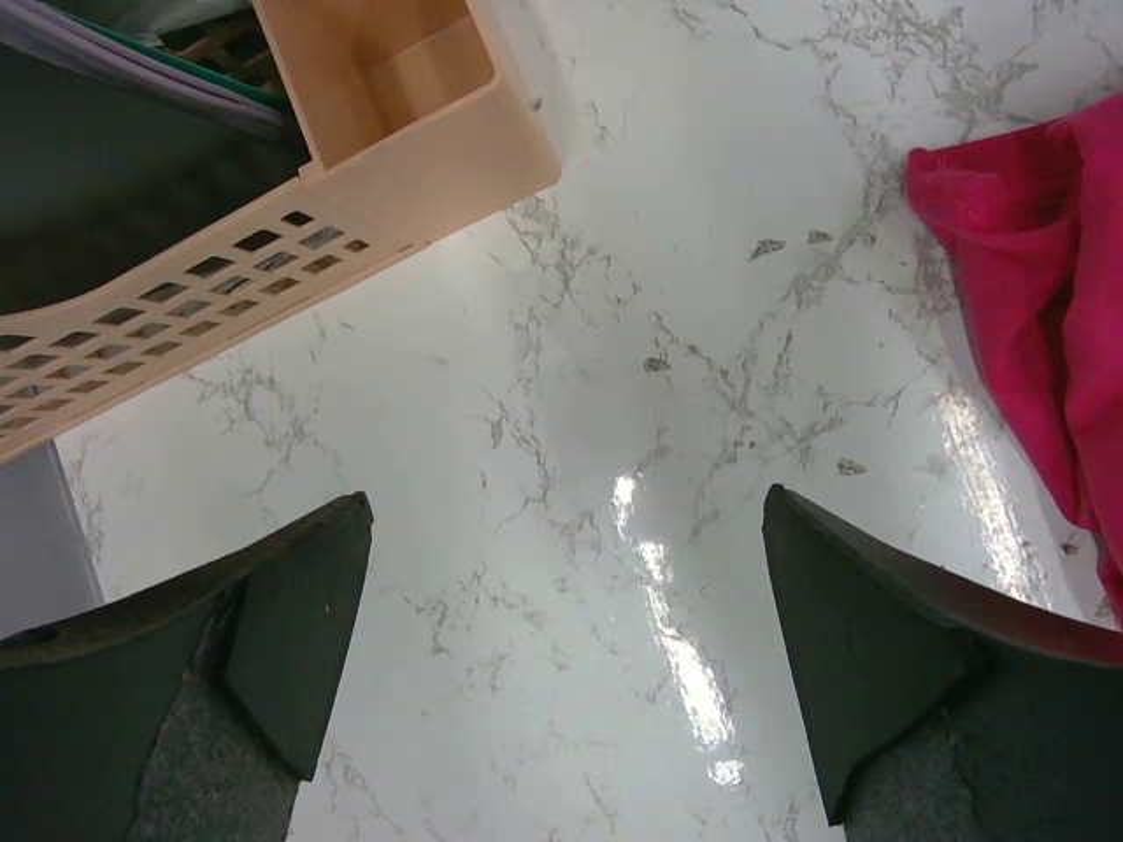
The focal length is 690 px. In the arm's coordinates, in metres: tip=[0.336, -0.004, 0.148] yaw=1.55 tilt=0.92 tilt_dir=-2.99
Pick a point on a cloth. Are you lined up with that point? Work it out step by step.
Cloth: at (1023, 206)
Where the gripper would land, going straight down: (640, 474)
Gap right in the image ≈ 0.135 m
Gap up in the image ≈ 0.094 m
Image right, in the arm's axes = (cos(yaw), sin(yaw)) = (cos(1.55), sin(1.55)) = (0.021, 1.000)
Image up, in the arm's axes = (-sin(yaw), cos(yaw)) = (-1.000, 0.021)
Move = gap right · image right + gap up · image up = 0.135 · (0.021, 1.000) + 0.094 · (-1.000, 0.021) = (-0.091, 0.137) m
New position = tip + move = (0.336, -0.004) + (-0.091, 0.137) = (0.245, 0.133) m
Distance to move = √((-0.091)² + 0.137²) = 0.164 m
Lined up (within 0.02 m)? 0.164 ≥ 0.02, so no
